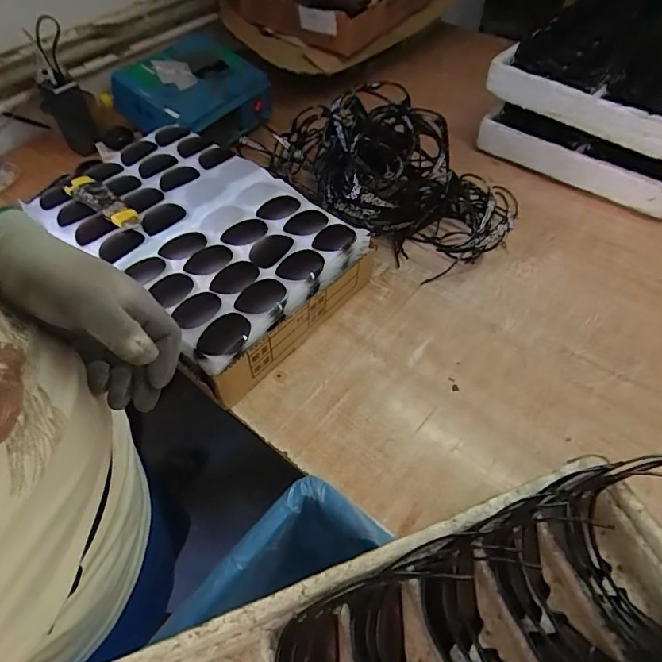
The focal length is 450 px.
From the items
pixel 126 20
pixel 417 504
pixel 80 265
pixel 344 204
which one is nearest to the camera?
pixel 80 265

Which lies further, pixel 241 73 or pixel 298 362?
pixel 241 73

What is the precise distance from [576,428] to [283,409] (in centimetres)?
35.8

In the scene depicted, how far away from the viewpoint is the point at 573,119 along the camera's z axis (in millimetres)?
771

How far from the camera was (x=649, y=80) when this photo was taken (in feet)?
2.641

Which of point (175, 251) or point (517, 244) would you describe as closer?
point (175, 251)

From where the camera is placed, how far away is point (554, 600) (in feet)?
1.375

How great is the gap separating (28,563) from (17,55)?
2.936 feet

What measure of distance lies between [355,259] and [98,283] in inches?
14.50

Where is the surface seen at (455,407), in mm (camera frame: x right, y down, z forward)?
(156, 96, 568)

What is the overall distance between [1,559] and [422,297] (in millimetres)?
563

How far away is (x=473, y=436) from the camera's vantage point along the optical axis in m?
0.544

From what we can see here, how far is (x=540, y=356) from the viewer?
0.615 meters

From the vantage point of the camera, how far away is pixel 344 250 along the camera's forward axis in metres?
0.594

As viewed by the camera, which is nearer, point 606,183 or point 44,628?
point 44,628

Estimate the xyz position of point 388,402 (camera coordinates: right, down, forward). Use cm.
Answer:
(7.2, 8.9, 57.0)

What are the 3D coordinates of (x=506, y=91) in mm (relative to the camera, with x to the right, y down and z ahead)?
(315, -431, 816)

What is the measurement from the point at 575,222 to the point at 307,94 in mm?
604

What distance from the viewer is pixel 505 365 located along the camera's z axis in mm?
606

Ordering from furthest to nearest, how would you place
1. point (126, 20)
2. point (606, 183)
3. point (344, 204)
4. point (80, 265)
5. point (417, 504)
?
1. point (126, 20)
2. point (606, 183)
3. point (344, 204)
4. point (417, 504)
5. point (80, 265)

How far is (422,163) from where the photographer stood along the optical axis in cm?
76.3

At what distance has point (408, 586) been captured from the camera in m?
0.412

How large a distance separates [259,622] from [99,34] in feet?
3.504
